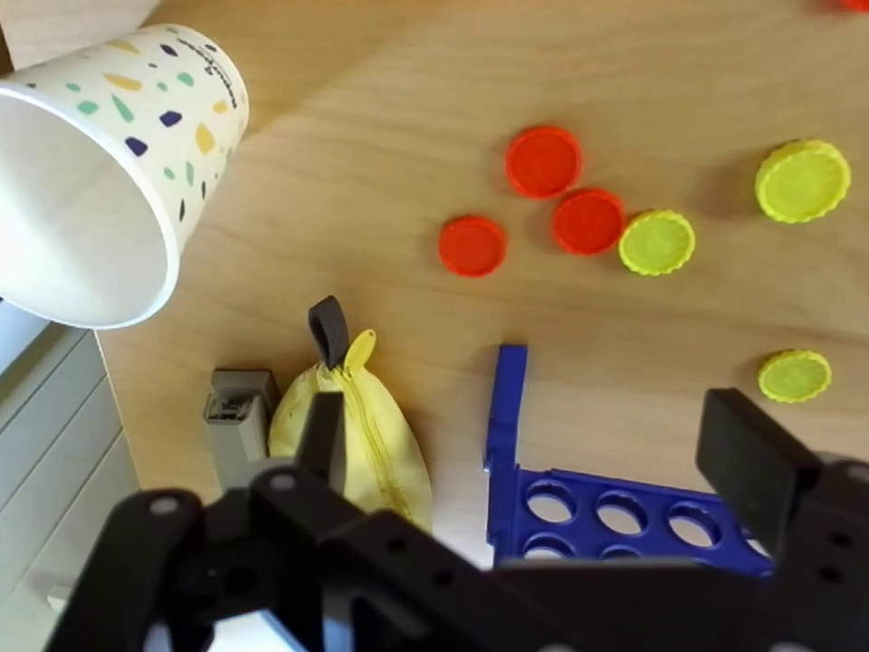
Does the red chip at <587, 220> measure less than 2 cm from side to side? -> No.
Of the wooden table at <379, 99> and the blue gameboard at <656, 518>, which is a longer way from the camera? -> The blue gameboard.
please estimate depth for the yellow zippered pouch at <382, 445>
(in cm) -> 38.3 cm.
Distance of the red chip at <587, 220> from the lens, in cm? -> 29.8 cm.
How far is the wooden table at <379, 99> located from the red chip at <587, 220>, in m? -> 0.106 m.
